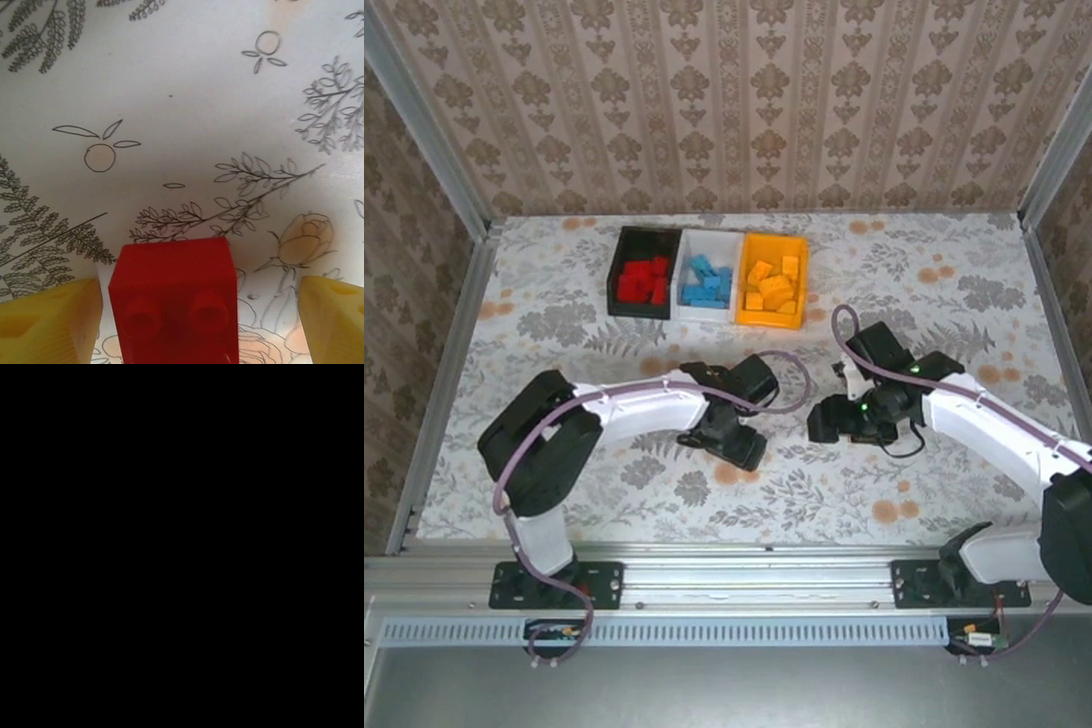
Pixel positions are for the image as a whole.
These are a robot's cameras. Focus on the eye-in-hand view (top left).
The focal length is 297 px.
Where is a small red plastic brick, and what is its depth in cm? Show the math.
Location: (173, 304)
Opposite edges: (112, 303), (237, 300)
Size in the image = sqrt((237 - 112)^2 + (303 - 300)^2) = 125 px
True size: about 3.1 cm
Depth = focal length * true size / size in the image = 297 * 3.1 / 125 = 7.4 cm
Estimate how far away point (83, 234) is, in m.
0.087
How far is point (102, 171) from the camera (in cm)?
8.1
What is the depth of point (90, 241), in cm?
8.8
